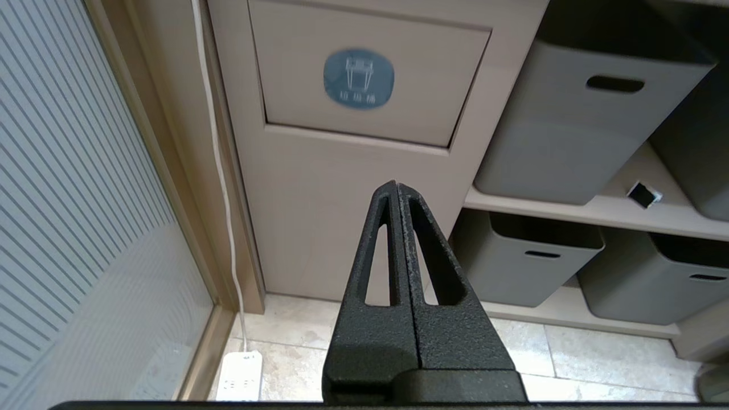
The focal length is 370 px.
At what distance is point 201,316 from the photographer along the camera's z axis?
81.3cm

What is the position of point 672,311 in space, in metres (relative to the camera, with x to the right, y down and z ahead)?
(0.790, 0.259, 0.938)

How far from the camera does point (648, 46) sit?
23.41 inches

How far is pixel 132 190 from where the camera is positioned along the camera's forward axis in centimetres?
50.3

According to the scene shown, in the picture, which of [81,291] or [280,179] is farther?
[280,179]

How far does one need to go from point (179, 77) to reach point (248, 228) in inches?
13.75

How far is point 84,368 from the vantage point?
0.450 meters

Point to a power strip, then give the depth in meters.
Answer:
(238, 376), 0.856 meters

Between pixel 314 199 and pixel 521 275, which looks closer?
pixel 314 199

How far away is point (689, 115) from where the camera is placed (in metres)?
0.771

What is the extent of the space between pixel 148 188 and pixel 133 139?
0.081 meters

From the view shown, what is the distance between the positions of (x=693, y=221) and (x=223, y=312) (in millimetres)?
1029

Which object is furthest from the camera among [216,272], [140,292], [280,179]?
[216,272]

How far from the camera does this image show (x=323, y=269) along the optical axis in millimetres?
906

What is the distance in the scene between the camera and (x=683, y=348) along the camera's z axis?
0.987 meters

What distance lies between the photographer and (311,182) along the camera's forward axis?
0.680 meters

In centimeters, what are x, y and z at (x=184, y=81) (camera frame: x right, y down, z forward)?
(-23.7, -17.0, 49.0)

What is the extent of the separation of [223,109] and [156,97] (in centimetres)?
8.7
